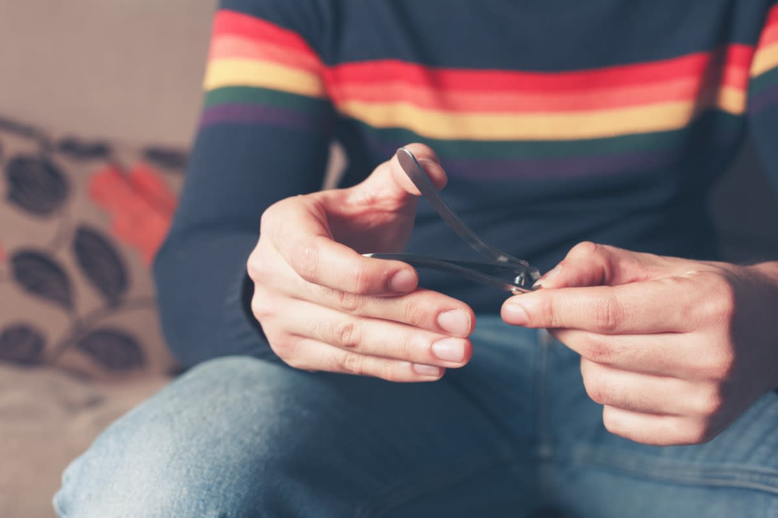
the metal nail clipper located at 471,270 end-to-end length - 0.08 m.
